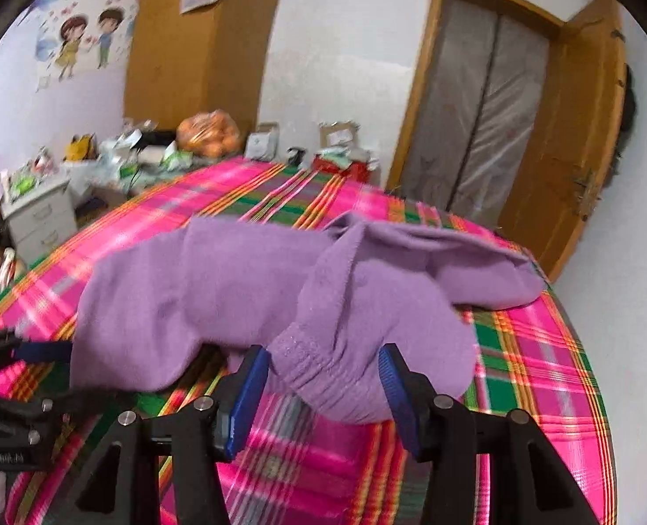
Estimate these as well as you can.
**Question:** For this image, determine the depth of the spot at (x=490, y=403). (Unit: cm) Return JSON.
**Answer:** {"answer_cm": 17.5}

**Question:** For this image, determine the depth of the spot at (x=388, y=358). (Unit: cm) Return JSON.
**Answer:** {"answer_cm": 10.2}

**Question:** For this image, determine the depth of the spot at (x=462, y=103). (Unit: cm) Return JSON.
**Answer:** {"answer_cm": 136.8}

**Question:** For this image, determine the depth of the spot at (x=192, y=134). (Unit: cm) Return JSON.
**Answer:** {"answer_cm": 97.5}

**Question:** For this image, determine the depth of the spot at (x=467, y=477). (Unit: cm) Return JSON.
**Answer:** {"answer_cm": 4.0}

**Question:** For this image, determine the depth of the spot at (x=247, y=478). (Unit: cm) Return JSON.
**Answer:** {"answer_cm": 11.3}

